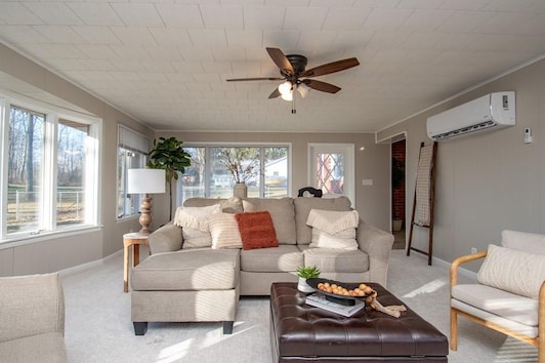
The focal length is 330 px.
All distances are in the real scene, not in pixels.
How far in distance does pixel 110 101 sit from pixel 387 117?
15.4ft

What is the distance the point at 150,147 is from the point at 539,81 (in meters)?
6.65

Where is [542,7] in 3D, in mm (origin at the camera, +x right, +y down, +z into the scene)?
(1864, -1202, 2302)

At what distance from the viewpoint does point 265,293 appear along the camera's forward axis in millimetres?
3201

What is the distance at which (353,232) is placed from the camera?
3572mm

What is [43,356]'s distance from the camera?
1304 mm

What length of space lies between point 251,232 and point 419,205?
128 inches

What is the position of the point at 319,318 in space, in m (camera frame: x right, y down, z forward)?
(0.25, 0.74, 1.82)

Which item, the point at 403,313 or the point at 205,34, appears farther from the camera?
the point at 205,34

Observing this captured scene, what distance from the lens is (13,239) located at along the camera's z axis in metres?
3.34

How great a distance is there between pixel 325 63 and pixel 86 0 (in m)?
2.12

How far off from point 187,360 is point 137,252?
1837 mm

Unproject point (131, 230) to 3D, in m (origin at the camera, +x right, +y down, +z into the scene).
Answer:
(-2.57, 0.88, 5.97)

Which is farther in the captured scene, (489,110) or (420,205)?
(420,205)

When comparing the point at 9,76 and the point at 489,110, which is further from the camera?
the point at 489,110

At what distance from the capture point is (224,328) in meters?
2.53

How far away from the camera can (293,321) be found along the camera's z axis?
1771 millimetres

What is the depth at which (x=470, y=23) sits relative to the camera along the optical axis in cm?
250

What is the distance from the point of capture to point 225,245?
3319 millimetres

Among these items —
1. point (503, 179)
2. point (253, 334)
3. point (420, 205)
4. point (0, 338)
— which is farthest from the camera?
point (420, 205)

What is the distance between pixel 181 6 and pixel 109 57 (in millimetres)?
1331

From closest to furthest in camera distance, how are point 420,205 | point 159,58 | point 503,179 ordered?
point 159,58
point 503,179
point 420,205

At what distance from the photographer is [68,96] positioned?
3842mm
